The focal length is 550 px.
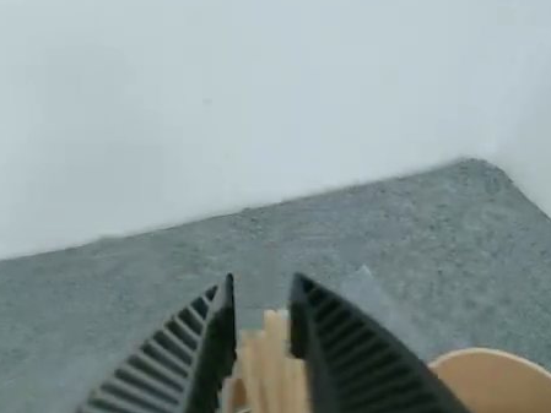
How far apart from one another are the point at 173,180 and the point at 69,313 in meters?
0.136

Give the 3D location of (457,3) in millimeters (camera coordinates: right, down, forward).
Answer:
(167, -188, 510)

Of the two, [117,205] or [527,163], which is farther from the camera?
[527,163]

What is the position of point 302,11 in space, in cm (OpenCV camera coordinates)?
(2.1, -15.1, 42.8)

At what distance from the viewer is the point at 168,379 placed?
0.307ft

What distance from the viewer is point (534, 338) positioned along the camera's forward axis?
509 millimetres

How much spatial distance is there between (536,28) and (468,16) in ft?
0.402

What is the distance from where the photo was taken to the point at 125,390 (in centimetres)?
9.1

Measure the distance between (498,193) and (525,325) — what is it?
0.206 meters

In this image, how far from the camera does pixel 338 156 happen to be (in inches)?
22.52

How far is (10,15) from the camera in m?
0.325

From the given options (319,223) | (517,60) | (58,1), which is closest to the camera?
(58,1)

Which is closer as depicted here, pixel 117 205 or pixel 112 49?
pixel 112 49

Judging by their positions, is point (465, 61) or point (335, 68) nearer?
point (335, 68)

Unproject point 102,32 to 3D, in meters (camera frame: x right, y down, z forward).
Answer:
(-0.112, -0.113, 0.359)

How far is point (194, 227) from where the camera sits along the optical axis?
51.5 cm

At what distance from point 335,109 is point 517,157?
0.986 feet

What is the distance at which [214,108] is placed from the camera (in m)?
0.448

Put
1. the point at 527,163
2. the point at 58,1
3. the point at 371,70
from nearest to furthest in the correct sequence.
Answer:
the point at 58,1, the point at 371,70, the point at 527,163

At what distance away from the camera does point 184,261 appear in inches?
18.91

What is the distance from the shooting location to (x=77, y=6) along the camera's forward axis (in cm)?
34.0

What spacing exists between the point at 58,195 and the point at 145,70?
0.396 feet

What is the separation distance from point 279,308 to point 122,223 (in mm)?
154
